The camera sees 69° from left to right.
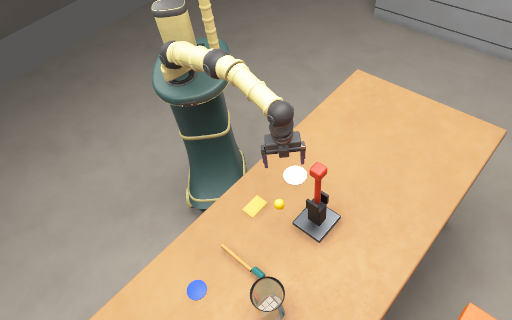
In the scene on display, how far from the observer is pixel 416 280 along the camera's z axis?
6.684 ft

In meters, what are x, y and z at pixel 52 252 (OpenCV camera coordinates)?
(-1.300, 0.591, 2.392)

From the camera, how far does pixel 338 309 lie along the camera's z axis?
1222 mm

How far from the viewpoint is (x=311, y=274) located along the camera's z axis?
1.304 metres

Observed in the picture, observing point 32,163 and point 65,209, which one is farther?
point 32,163

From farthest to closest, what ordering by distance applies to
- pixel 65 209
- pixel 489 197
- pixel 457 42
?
pixel 457 42 > pixel 65 209 > pixel 489 197

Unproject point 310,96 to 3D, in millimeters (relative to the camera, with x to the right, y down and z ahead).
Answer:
(444, -517, 3048)

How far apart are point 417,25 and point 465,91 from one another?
2.871 ft

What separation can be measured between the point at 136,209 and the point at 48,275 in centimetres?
64.1

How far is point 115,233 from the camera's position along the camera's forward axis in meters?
2.430

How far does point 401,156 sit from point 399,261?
477mm

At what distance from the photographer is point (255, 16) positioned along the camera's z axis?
12.809 ft

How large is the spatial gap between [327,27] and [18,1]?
3379 mm

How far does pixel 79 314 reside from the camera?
2120 millimetres

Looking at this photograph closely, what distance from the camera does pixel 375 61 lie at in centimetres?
323.7

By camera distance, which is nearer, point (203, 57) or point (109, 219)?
point (203, 57)

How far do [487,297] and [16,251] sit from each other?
2.799 meters

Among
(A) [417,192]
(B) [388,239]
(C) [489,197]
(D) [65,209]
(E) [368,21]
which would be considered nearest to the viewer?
(B) [388,239]

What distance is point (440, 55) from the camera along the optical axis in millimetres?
3194

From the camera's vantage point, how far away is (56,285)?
2.246 m

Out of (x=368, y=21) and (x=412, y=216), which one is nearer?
(x=412, y=216)

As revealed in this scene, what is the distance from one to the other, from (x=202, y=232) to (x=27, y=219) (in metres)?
1.772

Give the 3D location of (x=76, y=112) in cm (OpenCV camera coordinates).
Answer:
(-155.4, -41.1, 324.0)
